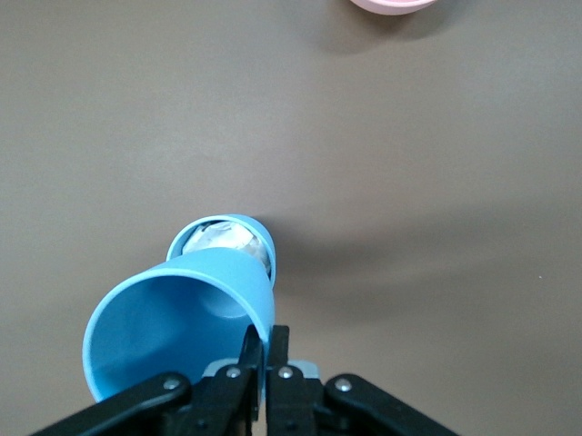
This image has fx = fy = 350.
Report the depth value at pixel column 168, row 224.
[A] 78 mm [B] 767 mm [C] 167 mm [D] 358 mm
[D]
Can you estimate how far pixel column 531, row 320 is from pixel column 486, row 59?
[A] 268 mm [B] 438 mm
[A]
In three-dimensional space, how far apart are pixel column 562, row 47 and pixel column 65, row 388?
[A] 195 mm [B] 614 mm [C] 346 mm
[B]
Please tell me the depth of pixel column 486, row 59 as seen from the camera.
[A] 1372 mm [B] 167 mm [C] 336 mm [D] 679 mm
[C]
I'd like the distance from the camera to pixel column 41, row 317.
[A] 370 mm [B] 175 mm
[A]
If I'm looking through this camera, how far away is pixel column 531, row 320?
[A] 362 mm [B] 542 mm
[A]
how far away is pixel column 168, row 224 from pixel column 23, row 298
[A] 845 mm [B] 386 mm [C] 81 mm [D] 177 mm
[D]
How far back from the lens is pixel column 562, row 47?
[A] 334 mm [B] 152 mm [C] 69 mm
[A]
